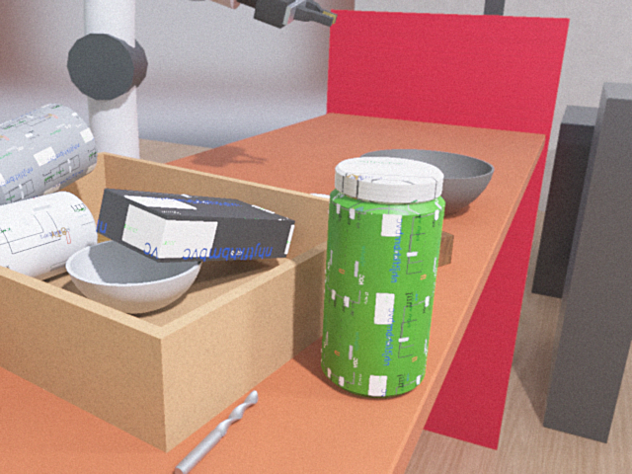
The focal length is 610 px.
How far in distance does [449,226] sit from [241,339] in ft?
1.473

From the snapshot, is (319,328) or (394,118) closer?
(319,328)

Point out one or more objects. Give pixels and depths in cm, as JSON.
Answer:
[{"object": "bowl", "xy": [128, 271], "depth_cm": 56.5}, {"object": "box", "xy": [192, 227], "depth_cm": 49.2}, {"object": "jar", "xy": [380, 274], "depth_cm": 38.1}]

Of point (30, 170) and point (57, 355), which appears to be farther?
point (30, 170)

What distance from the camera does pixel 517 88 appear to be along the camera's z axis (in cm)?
149.8

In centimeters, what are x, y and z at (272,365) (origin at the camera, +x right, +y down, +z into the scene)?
(-3.2, 9.2, 43.9)

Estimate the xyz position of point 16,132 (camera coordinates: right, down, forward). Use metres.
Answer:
(-0.291, -0.101, 0.594)

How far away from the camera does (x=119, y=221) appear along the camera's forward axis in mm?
499

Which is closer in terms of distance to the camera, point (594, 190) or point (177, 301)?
point (177, 301)

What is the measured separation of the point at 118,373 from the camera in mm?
361

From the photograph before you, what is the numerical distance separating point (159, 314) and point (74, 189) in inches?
11.56

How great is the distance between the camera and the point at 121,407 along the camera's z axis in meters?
0.368

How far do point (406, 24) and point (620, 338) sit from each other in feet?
3.501

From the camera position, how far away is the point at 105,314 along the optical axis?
355mm

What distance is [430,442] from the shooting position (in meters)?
1.832

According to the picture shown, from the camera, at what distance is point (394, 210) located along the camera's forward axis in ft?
1.210

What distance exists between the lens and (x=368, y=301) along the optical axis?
388 mm

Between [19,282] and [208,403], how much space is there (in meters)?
0.144
